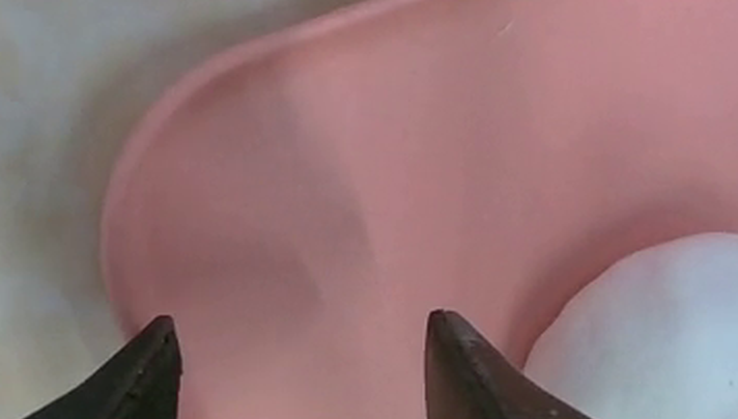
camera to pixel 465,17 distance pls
17.3 cm.
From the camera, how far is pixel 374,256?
17.8 cm.
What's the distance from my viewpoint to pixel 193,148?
15.7 cm.
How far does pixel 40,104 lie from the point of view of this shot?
14.4 cm.
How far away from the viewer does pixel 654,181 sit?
20.3 cm.
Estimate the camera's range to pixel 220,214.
16.2 cm.
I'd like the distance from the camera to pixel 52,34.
14.3 cm.
